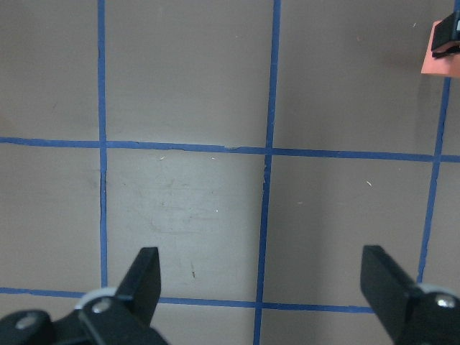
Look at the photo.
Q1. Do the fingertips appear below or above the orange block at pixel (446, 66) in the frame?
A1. below

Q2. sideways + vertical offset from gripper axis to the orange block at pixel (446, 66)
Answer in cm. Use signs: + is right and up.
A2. (22, 11)

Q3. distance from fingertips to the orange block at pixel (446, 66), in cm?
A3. 36

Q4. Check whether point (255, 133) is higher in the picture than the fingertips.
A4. yes

